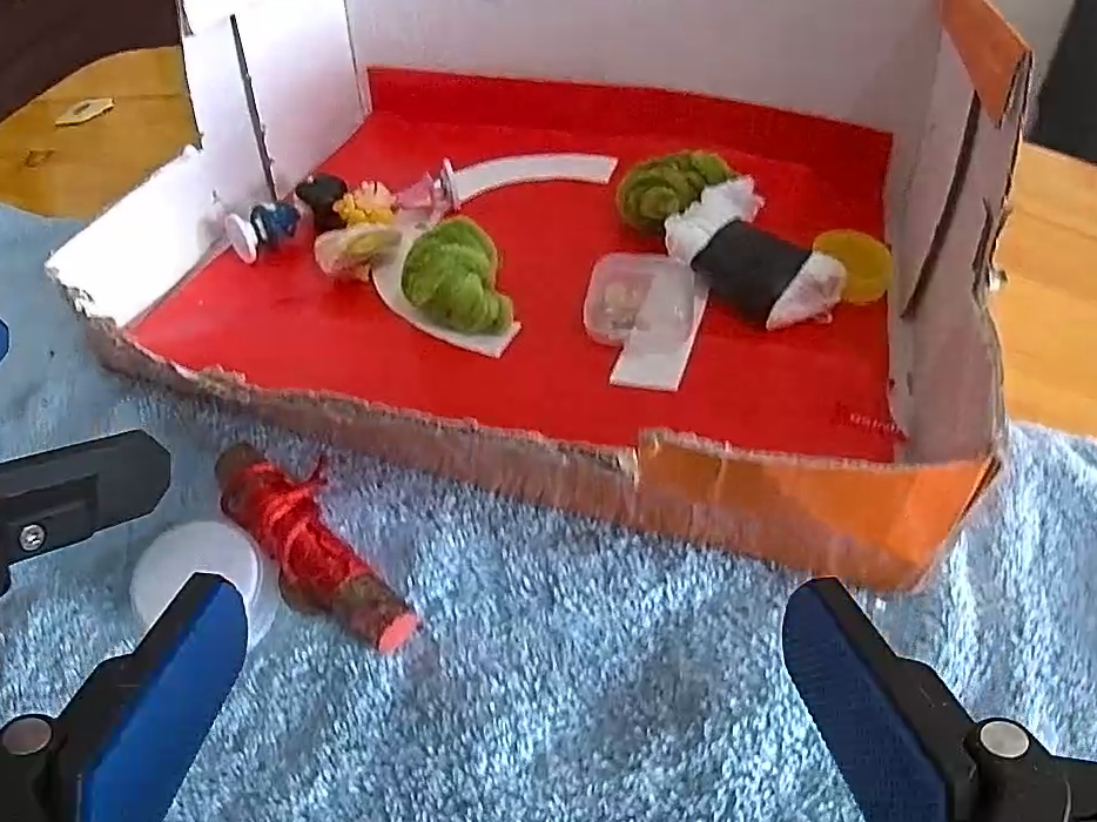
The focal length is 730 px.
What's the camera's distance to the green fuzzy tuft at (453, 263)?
~8.8 in
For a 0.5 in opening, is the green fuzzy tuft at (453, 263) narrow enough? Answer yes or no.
No
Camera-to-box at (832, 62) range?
~10.2 in
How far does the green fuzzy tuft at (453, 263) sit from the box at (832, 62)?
~7.2 in
